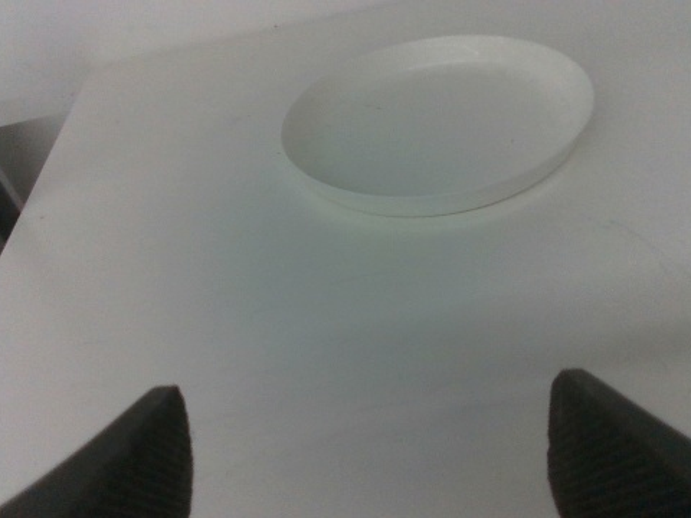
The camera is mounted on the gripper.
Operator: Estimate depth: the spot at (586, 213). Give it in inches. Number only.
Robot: 12.8
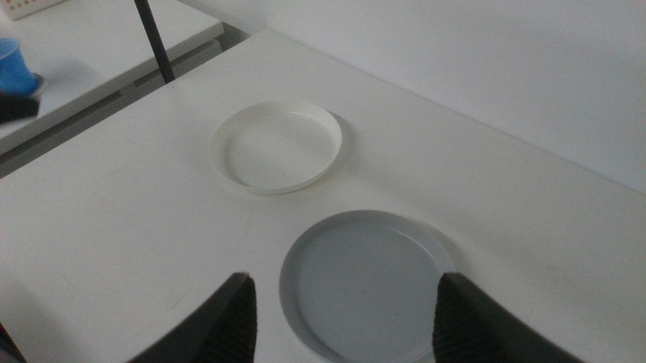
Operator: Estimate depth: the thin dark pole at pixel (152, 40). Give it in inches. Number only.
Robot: 28.9
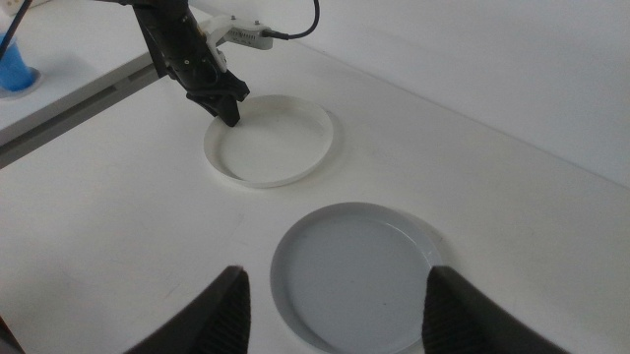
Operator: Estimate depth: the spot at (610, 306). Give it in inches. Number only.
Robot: 18.1
